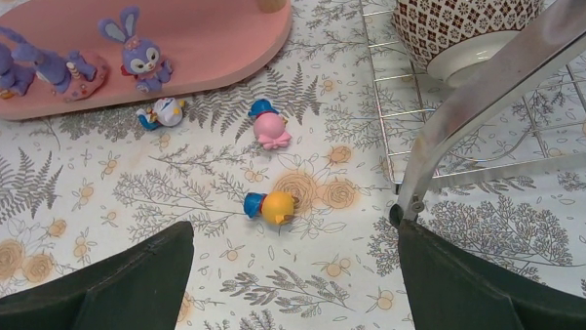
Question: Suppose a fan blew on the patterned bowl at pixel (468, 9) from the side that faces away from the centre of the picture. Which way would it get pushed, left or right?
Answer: left

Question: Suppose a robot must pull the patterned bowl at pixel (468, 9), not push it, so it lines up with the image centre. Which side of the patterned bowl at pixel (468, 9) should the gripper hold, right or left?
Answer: left

